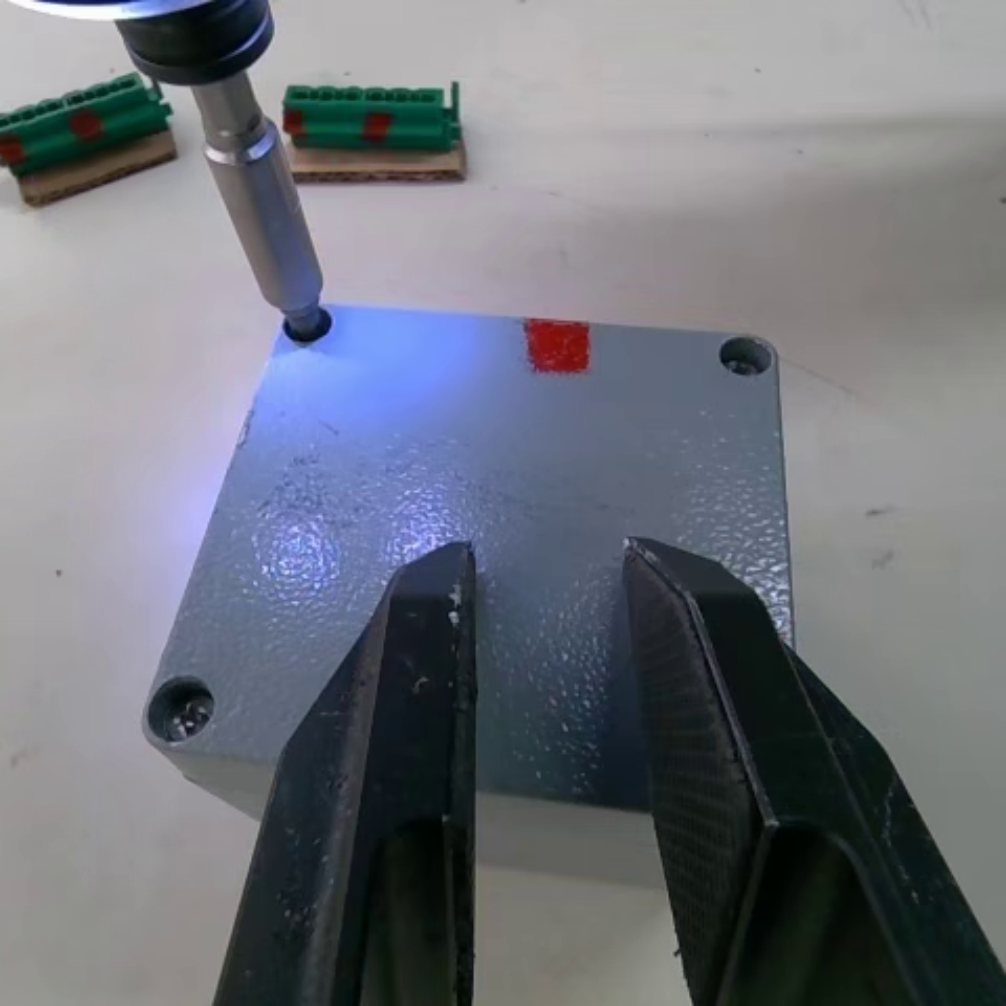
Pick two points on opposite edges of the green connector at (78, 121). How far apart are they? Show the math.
Actual span ≈ 1.7 cm
Opposite edges: (70, 93), (88, 153)
Apparent span = √((88 - 70)² + (153 - 93)²) = 63 px
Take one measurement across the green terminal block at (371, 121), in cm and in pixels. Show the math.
Actual span ≈ 1.6 cm
Opposite edges: (371, 89), (372, 147)
Apparent span = √((372 - 371)² + (147 - 89)²) = 58 px
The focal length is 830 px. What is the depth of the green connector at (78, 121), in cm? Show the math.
Distance from the camera = focal length · actual span / apparent span = 830 · 1.7 / 63 = 22.4 cm
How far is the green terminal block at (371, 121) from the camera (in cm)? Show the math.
Distance from the camera = focal length · actual span / apparent span = 830 · 1.6 / 58 = 22.9 cm
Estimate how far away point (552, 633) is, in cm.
9.9
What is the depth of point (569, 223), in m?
0.21
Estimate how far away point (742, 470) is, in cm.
11.0
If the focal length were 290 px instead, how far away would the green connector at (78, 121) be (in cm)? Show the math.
Distance from the camera = focal length · actual span / apparent span = 290 · 1.7 / 63 = 7.8 cm
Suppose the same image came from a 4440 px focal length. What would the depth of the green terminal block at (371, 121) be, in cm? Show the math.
Distance from the camera = focal length · actual span / apparent span = 4440 · 1.6 / 58 = 122.5 cm
